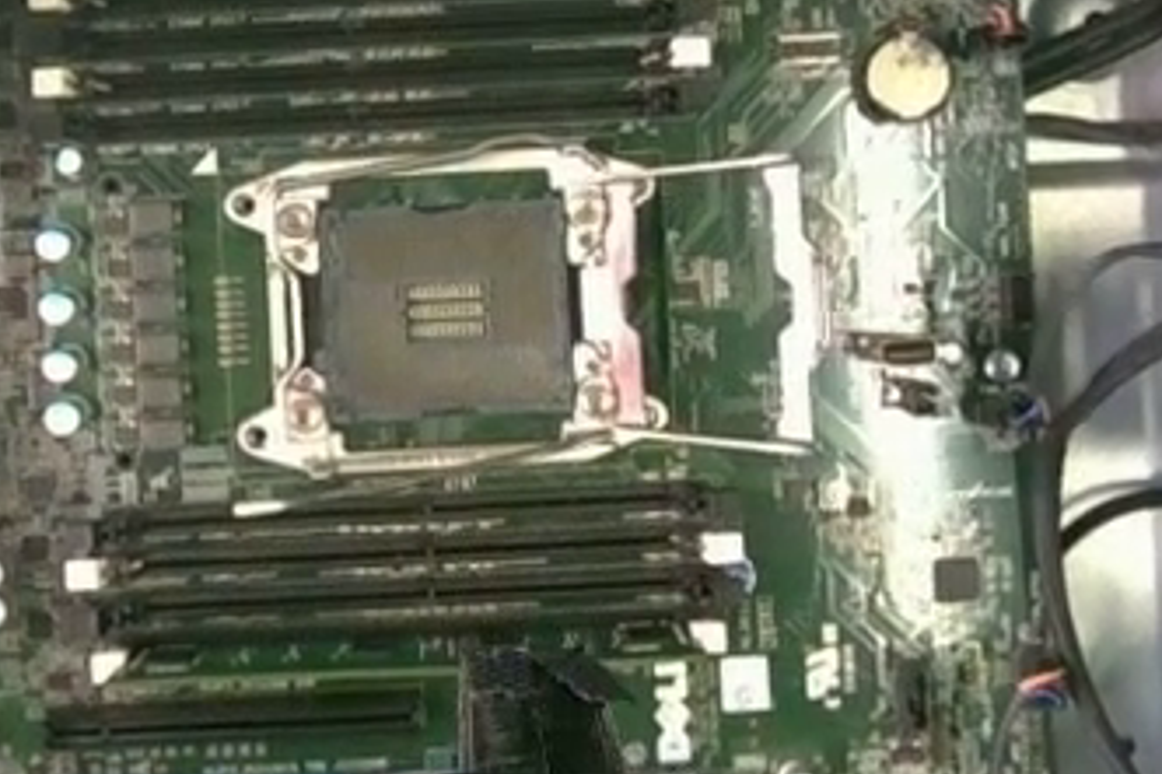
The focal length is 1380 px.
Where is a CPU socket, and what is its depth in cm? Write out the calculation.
Location: (449, 323)
Opposite edges: (271, 321), (623, 300)
Span in pixels = √((623 − 271)² + (321 − 300)²) = 353 px
True span ≈ 8.5 cm
Distance = focal length × true span ÷ span in pixels = 1380 × 8.5 ÷ 353 = 33.2 cm
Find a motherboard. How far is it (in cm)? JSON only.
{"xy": [348, 316], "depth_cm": 33.1}
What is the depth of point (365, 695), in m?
0.331
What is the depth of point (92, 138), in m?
0.330
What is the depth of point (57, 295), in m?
0.330
